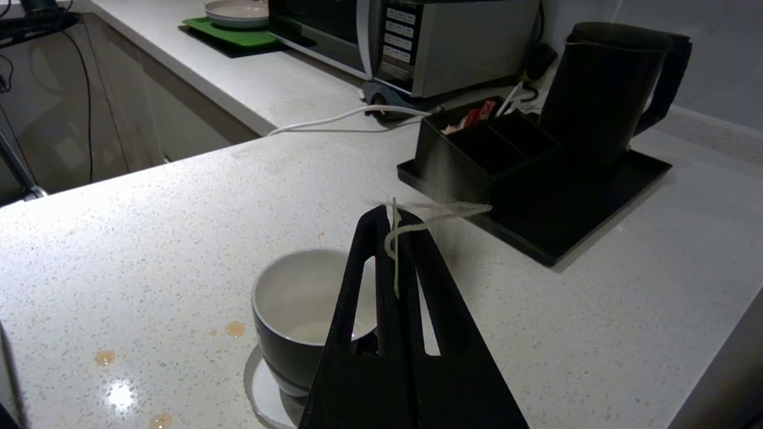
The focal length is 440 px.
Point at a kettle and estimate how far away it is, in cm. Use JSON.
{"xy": [604, 85], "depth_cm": 54.7}
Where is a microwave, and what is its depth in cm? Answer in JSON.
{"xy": [445, 40], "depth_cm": 72.5}
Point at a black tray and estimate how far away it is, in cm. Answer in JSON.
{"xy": [565, 212], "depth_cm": 54.8}
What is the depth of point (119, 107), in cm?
157.6
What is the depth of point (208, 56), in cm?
97.3
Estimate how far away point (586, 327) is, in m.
0.411
